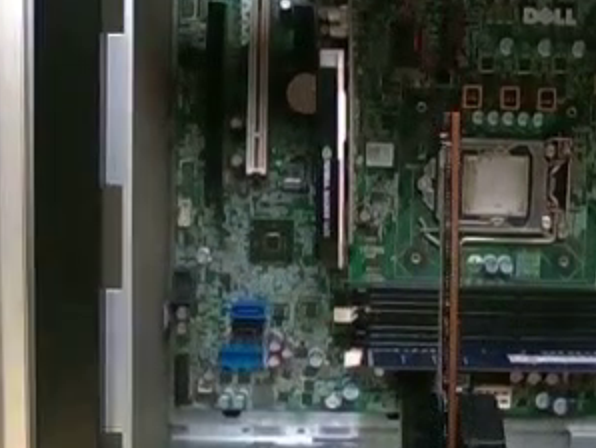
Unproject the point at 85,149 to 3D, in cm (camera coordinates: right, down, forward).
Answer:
(-6.2, -2.2, 24.0)

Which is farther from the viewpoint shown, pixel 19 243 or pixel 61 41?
pixel 19 243

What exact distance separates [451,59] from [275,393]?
0.621 ft

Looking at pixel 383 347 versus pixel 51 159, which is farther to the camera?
pixel 383 347

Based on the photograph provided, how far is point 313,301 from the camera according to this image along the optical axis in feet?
1.313

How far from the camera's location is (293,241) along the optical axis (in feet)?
1.298

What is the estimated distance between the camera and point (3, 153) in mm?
412

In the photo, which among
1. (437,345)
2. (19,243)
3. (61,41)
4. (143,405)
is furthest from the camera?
(19,243)

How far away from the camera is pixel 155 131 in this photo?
0.367m

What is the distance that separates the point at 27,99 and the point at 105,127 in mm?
185

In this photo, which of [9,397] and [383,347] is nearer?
[383,347]

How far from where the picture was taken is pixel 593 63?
37.5cm

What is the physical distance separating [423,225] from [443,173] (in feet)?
0.092

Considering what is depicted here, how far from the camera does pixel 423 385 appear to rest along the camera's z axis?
0.392 metres

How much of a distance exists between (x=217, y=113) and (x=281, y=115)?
3.1 cm

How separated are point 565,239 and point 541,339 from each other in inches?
2.02

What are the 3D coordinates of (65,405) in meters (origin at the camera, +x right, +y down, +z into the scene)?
(-0.070, 0.054, 0.250)

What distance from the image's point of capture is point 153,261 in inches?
14.61

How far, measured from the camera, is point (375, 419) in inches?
16.41

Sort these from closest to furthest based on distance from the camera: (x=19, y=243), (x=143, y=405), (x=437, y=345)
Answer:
(x=143, y=405) < (x=437, y=345) < (x=19, y=243)

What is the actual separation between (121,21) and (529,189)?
8.82 inches

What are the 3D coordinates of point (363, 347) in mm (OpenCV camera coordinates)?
(32, 59, 387)

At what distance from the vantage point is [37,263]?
9.64 inches
